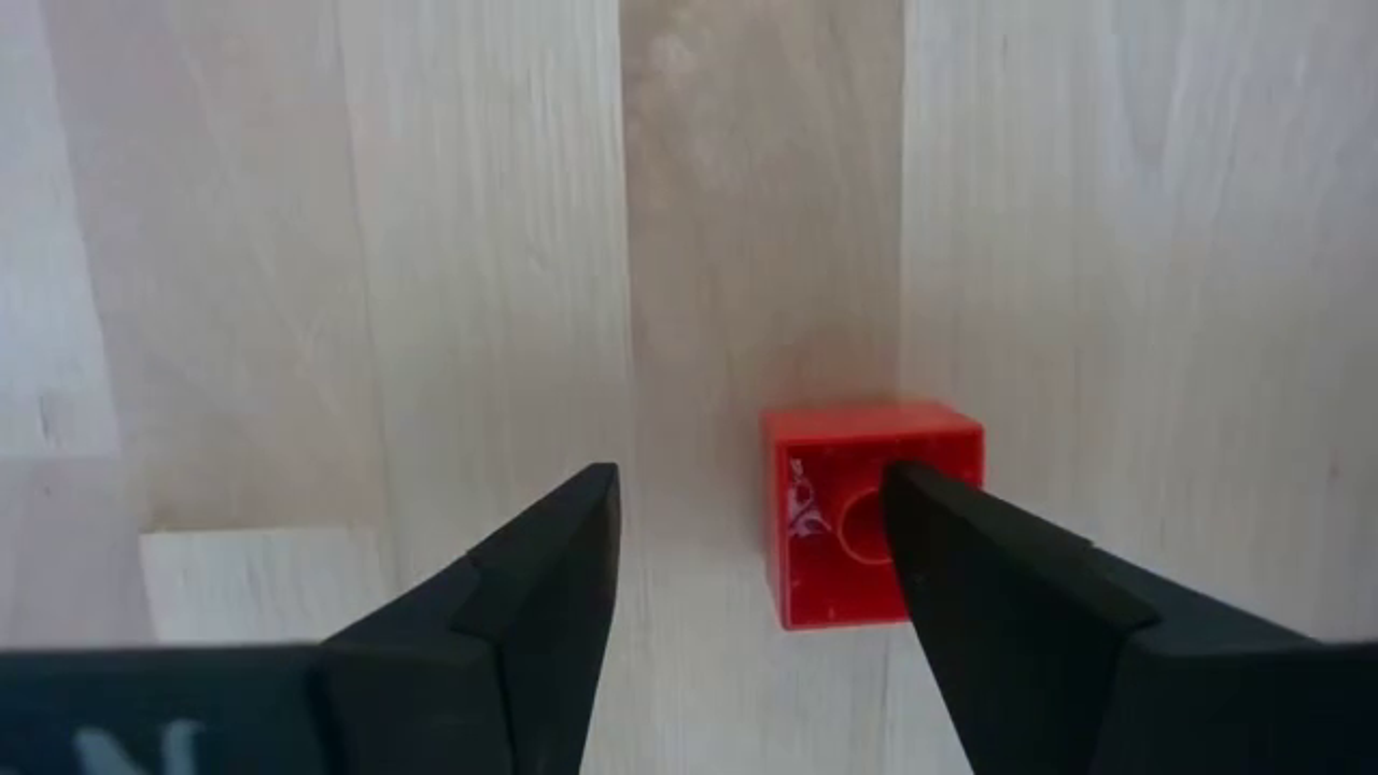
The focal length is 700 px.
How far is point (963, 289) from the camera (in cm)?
12.3
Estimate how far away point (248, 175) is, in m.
0.12
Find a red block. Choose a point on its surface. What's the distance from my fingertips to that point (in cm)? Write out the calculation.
Where the fingertips would meet: at (752, 502), depth: about 10.9 cm
Red block: at (875, 513), depth: about 11.6 cm
Forward = object depth - fingertip depth = 11.6 - 10.9 = 0.7 cm
Right of the fingertips: about 2.1 cm
Down from the fingertips: about 0.3 cm
Straight-line distance = sqrt(forward^2 + right^2 + down^2) = sqrt(0.7^2 + 2.1^2 + 0.3^2) = 2.2 cm
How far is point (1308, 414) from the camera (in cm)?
12.9
